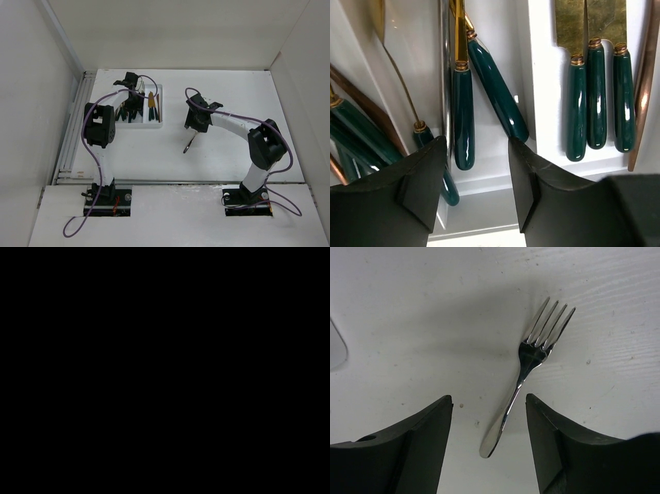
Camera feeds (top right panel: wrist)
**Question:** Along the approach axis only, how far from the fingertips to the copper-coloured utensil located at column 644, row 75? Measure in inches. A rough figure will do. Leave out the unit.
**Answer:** 1

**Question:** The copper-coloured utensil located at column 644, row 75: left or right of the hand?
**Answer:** right

